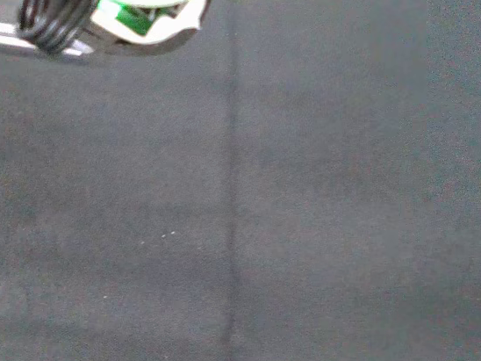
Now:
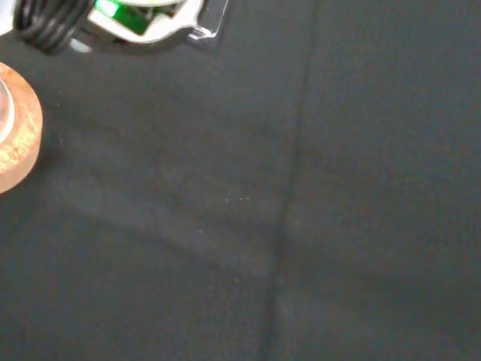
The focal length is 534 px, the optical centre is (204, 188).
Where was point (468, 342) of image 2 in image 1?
out of view
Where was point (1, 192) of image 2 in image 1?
out of view
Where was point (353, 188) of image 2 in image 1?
[331, 183]
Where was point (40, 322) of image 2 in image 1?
out of view
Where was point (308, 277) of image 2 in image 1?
[284, 324]
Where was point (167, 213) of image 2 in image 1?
[48, 281]
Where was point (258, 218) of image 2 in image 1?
[193, 255]
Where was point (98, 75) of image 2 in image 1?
out of view
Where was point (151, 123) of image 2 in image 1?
[21, 166]
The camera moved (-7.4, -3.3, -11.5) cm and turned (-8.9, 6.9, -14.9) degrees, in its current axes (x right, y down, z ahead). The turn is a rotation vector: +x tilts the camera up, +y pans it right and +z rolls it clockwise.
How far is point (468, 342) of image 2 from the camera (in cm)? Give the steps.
In image 1: out of view, so can't triangulate
Depth ≈ 37.8 cm
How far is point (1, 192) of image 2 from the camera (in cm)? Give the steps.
In image 1: out of view, so can't triangulate
Depth ≈ 30.6 cm
